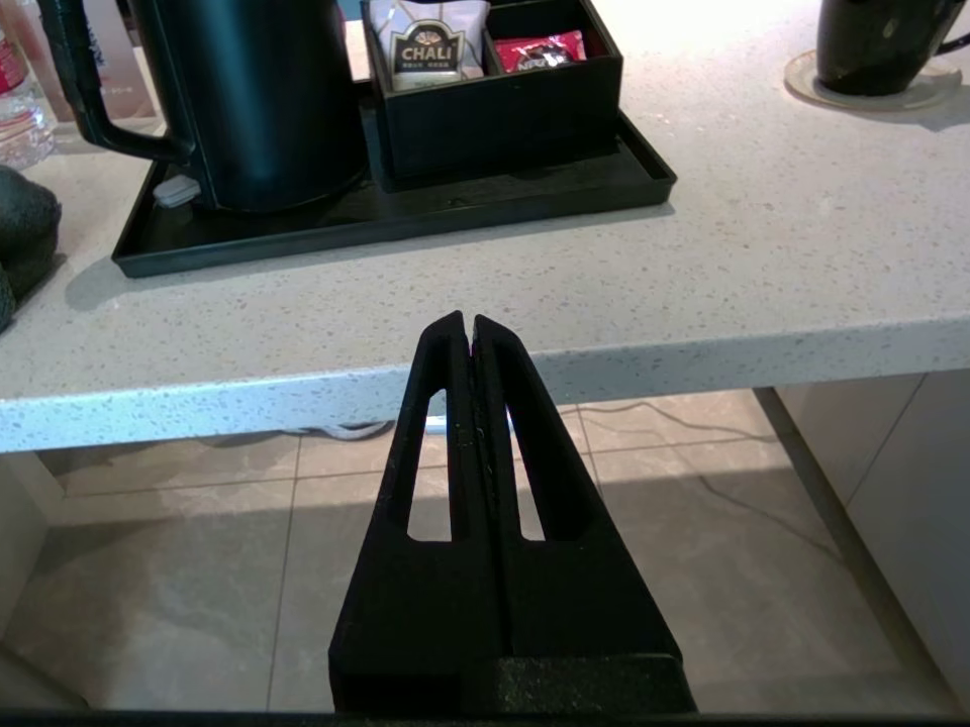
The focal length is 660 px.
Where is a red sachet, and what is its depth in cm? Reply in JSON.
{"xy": [553, 48], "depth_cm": 49.8}
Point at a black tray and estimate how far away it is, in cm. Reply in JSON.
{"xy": [184, 238], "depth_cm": 45.2}
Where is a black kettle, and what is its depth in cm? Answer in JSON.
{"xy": [247, 57], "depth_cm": 40.1}
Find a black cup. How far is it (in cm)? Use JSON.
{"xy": [880, 36], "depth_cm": 47.5}
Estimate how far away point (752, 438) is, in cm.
136.1
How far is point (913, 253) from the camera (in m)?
0.370
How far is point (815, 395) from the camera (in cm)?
120.6
